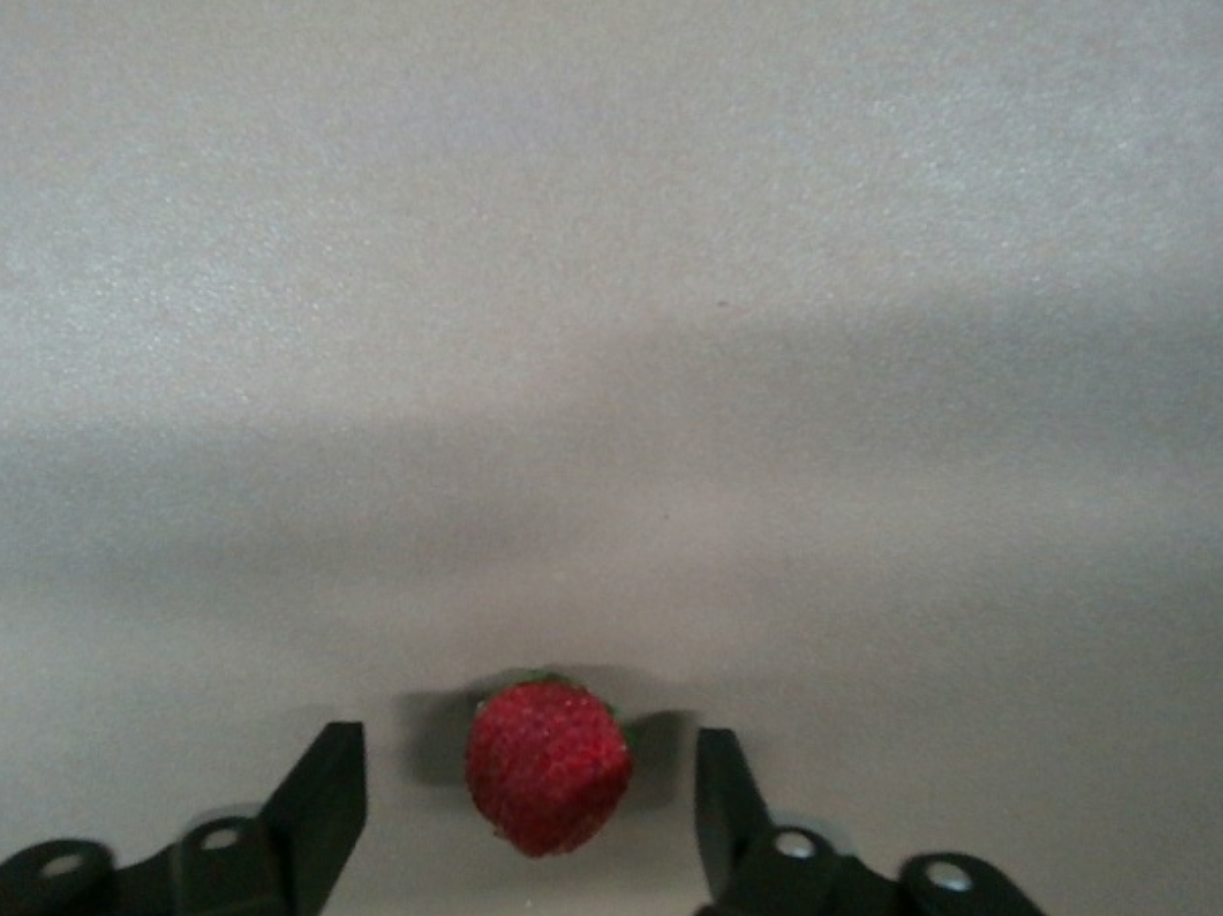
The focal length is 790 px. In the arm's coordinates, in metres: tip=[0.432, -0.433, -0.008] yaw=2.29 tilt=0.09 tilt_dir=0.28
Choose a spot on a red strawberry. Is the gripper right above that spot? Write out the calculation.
Red strawberry: pixel (547, 764)
Spot straight below the gripper: (529, 789)
Gap right in the picture ≈ 0.006 m
Gap up in the picture ≈ 0.019 m
Picture right, in the arm's axes = (cos(yaw), sin(yaw)) = (cos(2.29), sin(2.29)) = (-0.659, 0.752)
Picture up, in the arm's axes = (-sin(yaw), cos(yaw)) = (-0.752, -0.659)
Move = gap right · picture right + gap up · picture up = 0.006 · (-0.659, 0.752) + 0.019 · (-0.752, -0.659) = (-0.018, -0.008) m
Goal = tip + move = (0.432, -0.433) + (-0.018, -0.008) = (0.414, -0.441) m
Length of the move = √((-0.018)² + (-0.008)²) = 0.01970 m
Lined up (within 0.02 m)? 0.01970 < 0.02, so yes
